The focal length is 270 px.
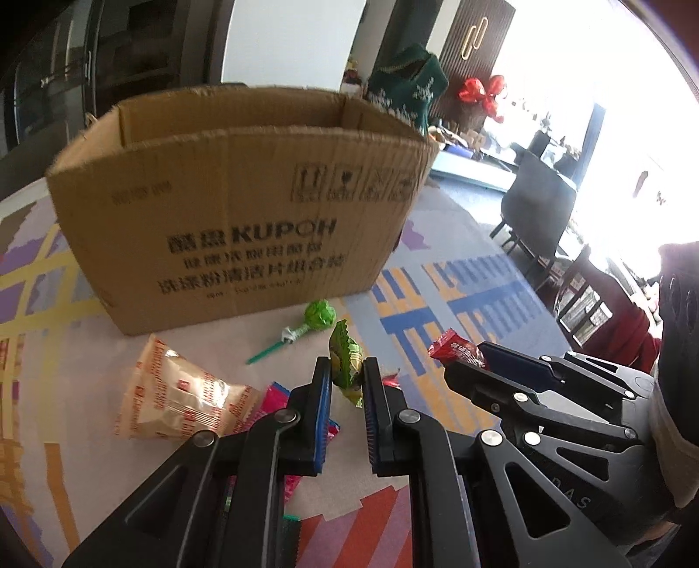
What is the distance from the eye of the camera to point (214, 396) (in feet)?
0.455

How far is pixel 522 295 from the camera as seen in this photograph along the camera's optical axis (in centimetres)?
32.8

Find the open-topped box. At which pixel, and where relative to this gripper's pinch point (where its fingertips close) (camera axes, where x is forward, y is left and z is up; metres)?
[245,210], offset (-0.001, 0.053, 0.080)

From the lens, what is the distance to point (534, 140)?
244.8cm

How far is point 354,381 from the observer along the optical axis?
119mm

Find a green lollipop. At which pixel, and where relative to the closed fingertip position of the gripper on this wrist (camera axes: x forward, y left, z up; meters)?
(320, 316), offset (0.071, 0.019, 0.021)

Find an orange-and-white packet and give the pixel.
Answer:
(179, 393)

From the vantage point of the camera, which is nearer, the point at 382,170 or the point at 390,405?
the point at 390,405

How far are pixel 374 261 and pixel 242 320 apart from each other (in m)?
0.118

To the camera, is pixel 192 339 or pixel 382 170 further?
pixel 192 339

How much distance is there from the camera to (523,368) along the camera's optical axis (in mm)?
127

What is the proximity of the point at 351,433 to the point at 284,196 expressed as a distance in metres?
0.159

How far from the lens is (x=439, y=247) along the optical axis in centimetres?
34.0

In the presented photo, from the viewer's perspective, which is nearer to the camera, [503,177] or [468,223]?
[468,223]

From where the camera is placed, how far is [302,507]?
13.2 cm

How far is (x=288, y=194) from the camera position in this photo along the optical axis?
0.133 m

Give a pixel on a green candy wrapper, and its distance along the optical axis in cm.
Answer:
[345, 365], 11.8 cm

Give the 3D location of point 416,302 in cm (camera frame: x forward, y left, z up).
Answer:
(26.7, -7.1, -0.5)

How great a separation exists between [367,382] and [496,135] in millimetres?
3533

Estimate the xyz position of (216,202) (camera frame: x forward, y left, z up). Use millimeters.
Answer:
(118, 65, 47)

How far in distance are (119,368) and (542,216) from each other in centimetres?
148.8
